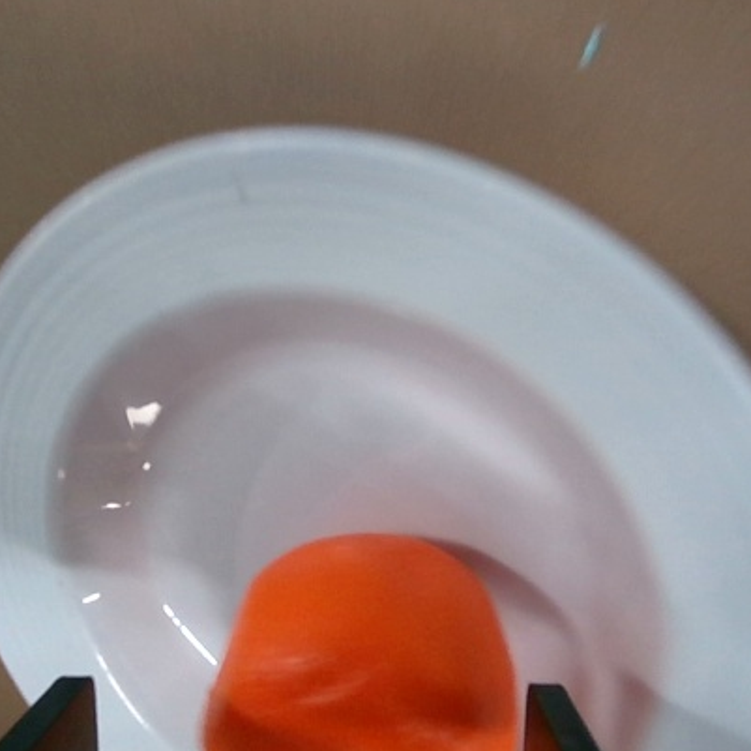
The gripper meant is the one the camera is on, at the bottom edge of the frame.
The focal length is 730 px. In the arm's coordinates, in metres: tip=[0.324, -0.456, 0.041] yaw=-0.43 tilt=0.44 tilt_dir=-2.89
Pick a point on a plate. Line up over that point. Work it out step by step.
Plate: pixel (690, 422)
Going straight down, the gripper lands at: (312, 722)
Gap right in the picture ≈ 0.070 m
Gap up in the picture ≈ 0.073 m
Picture right, in the arm's axes = (cos(yaw), sin(yaw)) = (cos(-0.43), sin(-0.43)) = (0.909, -0.417)
Picture up, in the arm's axes = (-sin(yaw), cos(yaw)) = (0.417, 0.909)
Move = gap right × picture right + gap up × picture up = 0.070 × (0.909, -0.417) + 0.073 × (0.417, 0.909) = (0.094, 0.037) m
Target = tip + move = (0.324, -0.456) + (0.094, 0.037) = (0.418, -0.419) m
Distance to move = √(0.094² + 0.037²) = 0.101 m
Lined up before the move (within 0.02 m)? 0.101 ≥ 0.02, so no
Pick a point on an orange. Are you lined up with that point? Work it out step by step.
Orange: pixel (362, 723)
Going straight down, the gripper lands at: (312, 722)
Gap right in the picture ≈ 0.018 m
Gap up in the picture ≈ 0.018 m
Picture right, in the arm's axes = (cos(yaw), sin(yaw)) = (cos(-0.43), sin(-0.43)) = (0.909, -0.417)
Picture up, in the arm's axes = (-sin(yaw), cos(yaw)) = (0.417, 0.909)
Move = gap right × picture right + gap up × picture up = 0.018 × (0.909, -0.417) + 0.018 × (0.417, 0.909) = (0.024, 0.009) m
Target = tip + move = (0.324, -0.456) + (0.024, 0.009) = (0.348, -0.447) m
Distance to move = √(0.024² + 0.009²) = 0.026 m
Lined up (within 0.02 m)? 0.026 ≥ 0.02, so no
